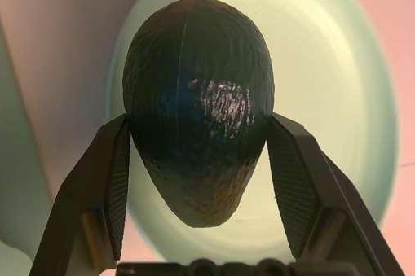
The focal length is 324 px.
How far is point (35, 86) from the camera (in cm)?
14.8
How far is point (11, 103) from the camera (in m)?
0.143
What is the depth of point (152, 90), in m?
0.102
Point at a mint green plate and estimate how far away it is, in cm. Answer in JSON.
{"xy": [324, 73], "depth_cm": 21.3}
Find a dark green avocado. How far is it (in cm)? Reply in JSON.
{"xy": [200, 109], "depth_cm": 9.7}
